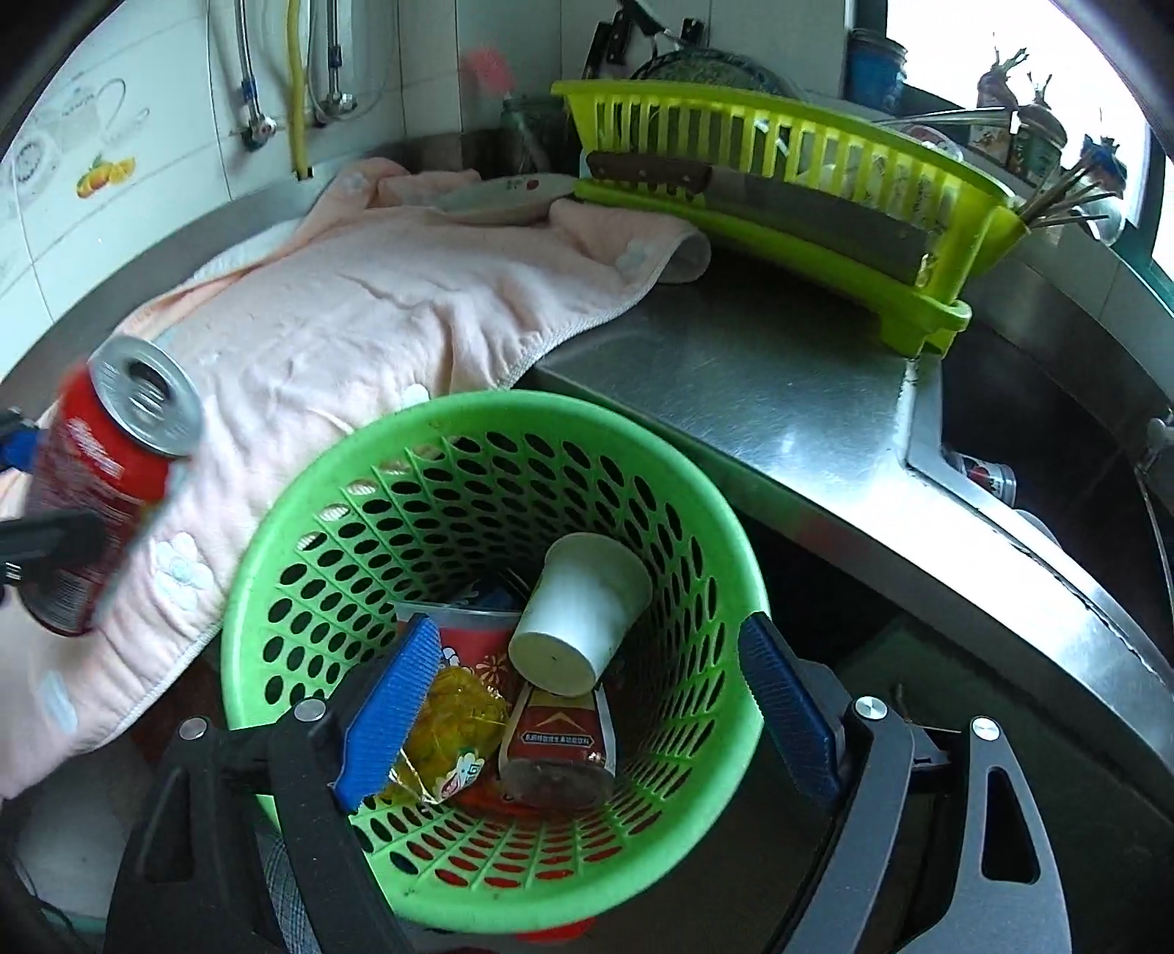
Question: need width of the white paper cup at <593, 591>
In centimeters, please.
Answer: 5.8 centimeters.

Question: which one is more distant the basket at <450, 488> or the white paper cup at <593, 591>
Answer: The basket.

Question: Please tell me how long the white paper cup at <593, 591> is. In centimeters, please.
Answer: 10.0 centimeters.

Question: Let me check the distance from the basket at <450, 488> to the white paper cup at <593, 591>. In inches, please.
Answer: 4.6 inches.

